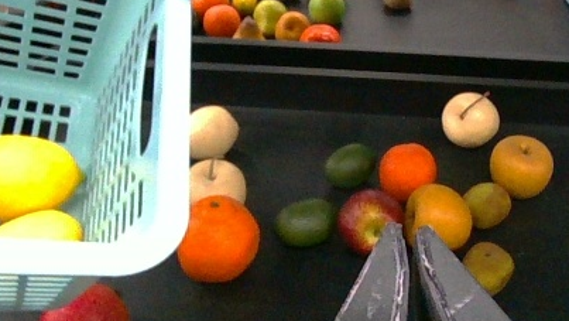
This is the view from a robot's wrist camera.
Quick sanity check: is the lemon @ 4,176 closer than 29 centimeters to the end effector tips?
no
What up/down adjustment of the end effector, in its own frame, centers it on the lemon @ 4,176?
18.6 centimeters down
